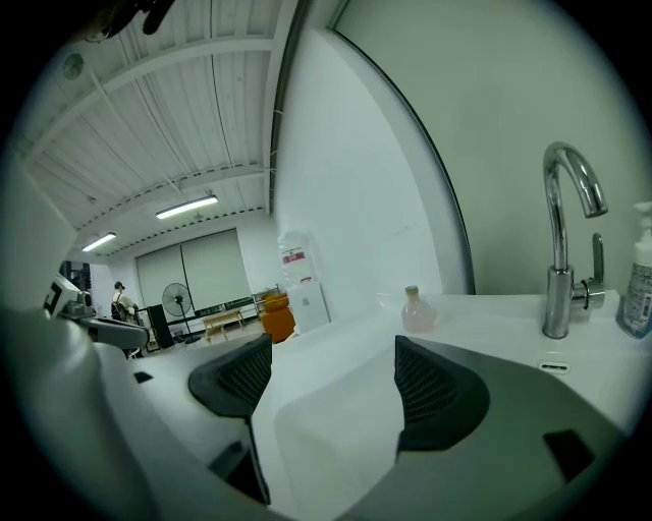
Give the 3D distance separating the small bottle at <412, 308> and the spot at <347, 188>. Use a full sentence.
=> In the real scene, the small bottle at <412, 308> and the spot at <347, 188> are separated by 55.4 cm, point to point.
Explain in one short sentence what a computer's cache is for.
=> A cache keeps frequently used data close at hand so it can be accessed faster.
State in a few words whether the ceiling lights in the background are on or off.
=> They are on.
Quick one: depth of the spot at <212, 333>? Use a full sentence.
=> In camera coordinates, the spot at <212, 333> has a depth of 316.7 cm.
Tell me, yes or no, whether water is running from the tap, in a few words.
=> No, no water is running.
Quick check: how far is the spot at <456, 189> from the spot at <225, 208>? Use a full sentence.
=> The real-world distance between the spot at <456, 189> and the spot at <225, 208> is approximately 459.2 cm.
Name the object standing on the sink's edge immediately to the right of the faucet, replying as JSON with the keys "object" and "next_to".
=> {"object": "pump bottle", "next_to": "faucet"}
Compute the depth of the spot at <304, 315> in camera coordinates. Use a full sentence.
=> The distance between the lens and the spot at <304, 315> is 127.2 cm.
